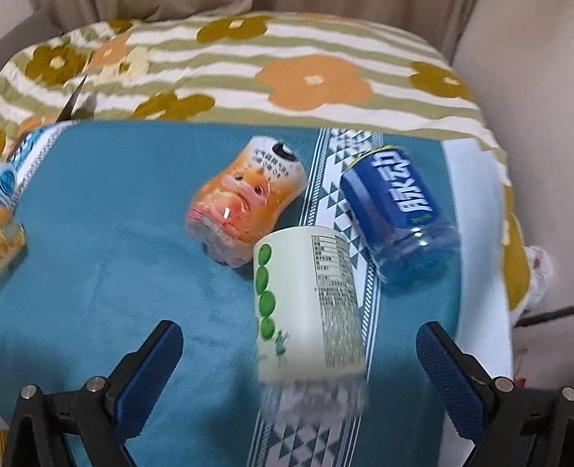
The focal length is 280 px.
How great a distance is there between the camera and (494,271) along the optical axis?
14.8cm

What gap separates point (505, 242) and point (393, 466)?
35.8cm

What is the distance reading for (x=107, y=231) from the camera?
227 millimetres

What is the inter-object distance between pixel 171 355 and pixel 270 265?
0.07 meters

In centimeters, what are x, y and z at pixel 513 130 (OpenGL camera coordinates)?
(68.3, 32.5, -59.3)

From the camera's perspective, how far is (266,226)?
0.590 feet

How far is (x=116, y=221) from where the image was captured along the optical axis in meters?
0.23

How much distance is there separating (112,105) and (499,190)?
0.89 meters

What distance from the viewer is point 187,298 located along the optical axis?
199 millimetres

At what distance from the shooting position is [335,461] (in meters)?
0.14

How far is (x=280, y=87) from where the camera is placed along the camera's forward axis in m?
0.61

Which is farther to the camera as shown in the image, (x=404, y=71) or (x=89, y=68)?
(x=89, y=68)

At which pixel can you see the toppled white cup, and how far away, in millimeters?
[307,299], 138 millimeters

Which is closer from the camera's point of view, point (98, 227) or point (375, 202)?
point (375, 202)

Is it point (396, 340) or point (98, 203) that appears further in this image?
point (98, 203)

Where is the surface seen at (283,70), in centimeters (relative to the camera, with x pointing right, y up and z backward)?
(-1.4, 43.5, -65.1)

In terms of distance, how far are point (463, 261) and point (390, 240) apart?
0.09m

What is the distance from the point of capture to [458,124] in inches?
20.22
